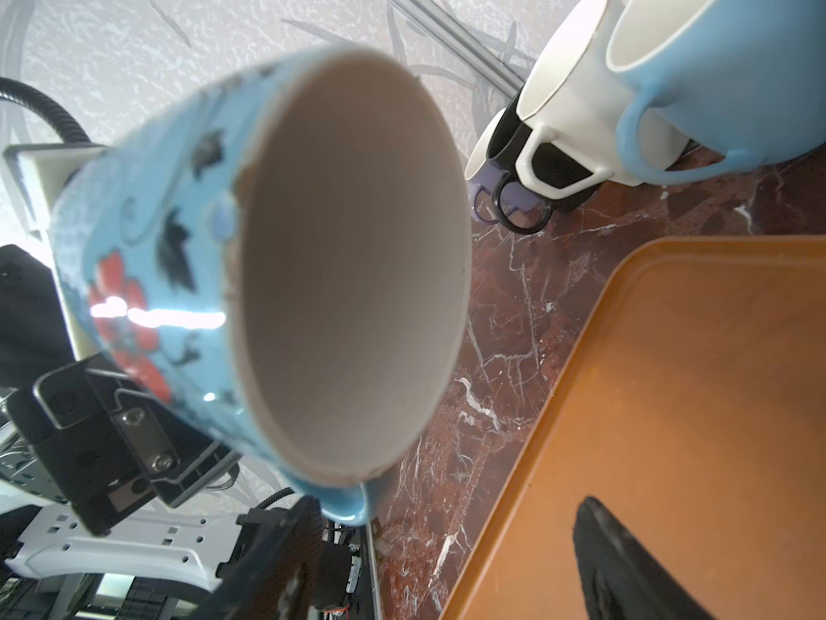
To push the handle at (739,160) toward the mug at (216,214), should I put my hand on the left or right side of the handle at (739,160), as seen from the camera?
Answer:
Right
If this photo were flipped left to right, would the handle at (739,160) appear to the right or left of the mug at (216,214)?
Answer:
Left
With two side-by-side cameras at this spot, which would have the bigger pixel offset between views: the mug at (216,214) or the handle at (739,160)?
Answer:
The mug
